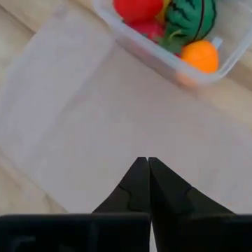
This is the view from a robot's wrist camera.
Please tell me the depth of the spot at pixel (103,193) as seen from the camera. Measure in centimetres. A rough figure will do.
30
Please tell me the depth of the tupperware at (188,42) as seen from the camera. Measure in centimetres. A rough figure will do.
27
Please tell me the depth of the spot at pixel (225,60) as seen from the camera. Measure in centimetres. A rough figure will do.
31
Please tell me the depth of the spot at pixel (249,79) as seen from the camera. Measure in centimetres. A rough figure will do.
31
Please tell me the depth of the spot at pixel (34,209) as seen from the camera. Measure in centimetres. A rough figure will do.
31
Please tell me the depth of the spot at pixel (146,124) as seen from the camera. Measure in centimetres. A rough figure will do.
31
